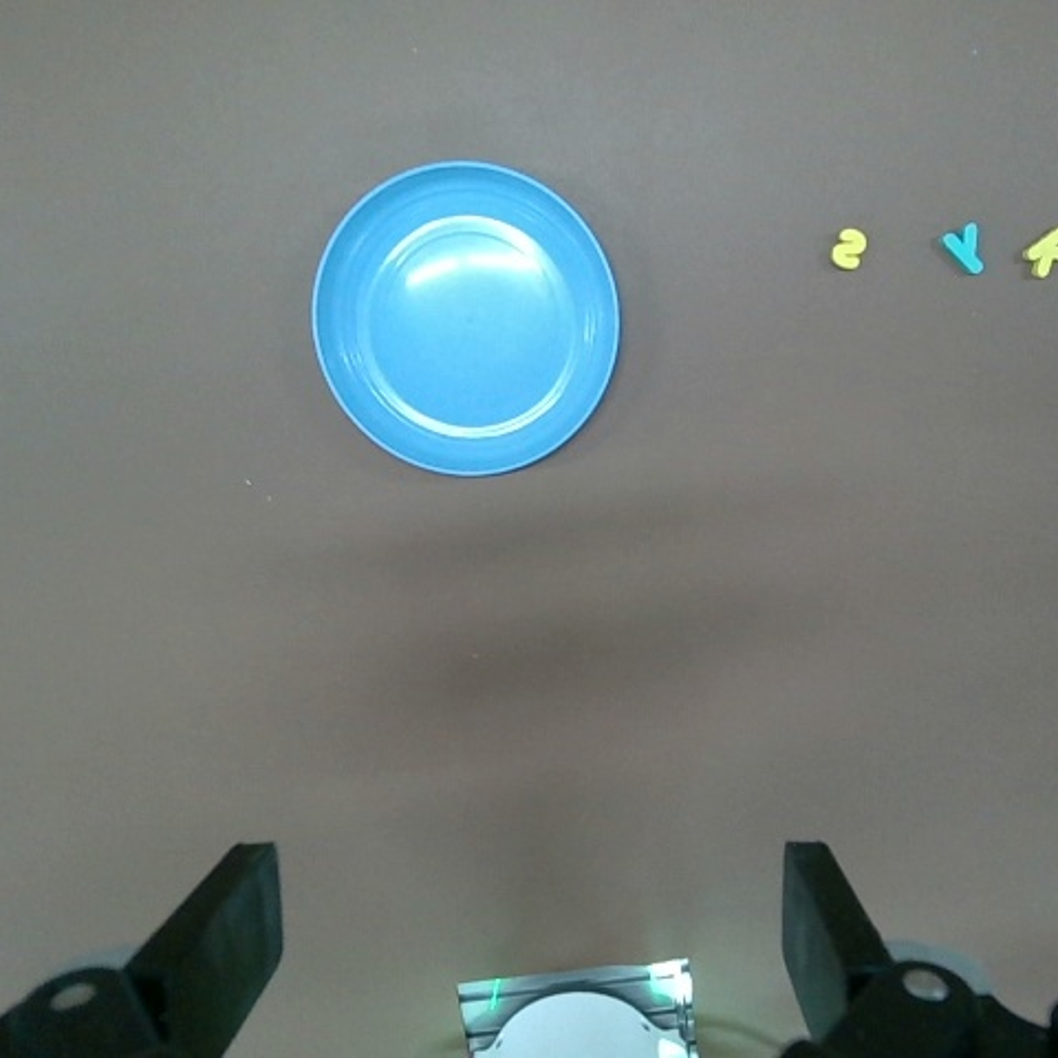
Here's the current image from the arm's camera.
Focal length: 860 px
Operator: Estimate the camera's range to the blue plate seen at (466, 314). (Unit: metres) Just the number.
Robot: 0.566
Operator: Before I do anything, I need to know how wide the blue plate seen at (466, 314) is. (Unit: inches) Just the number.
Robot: 7.8
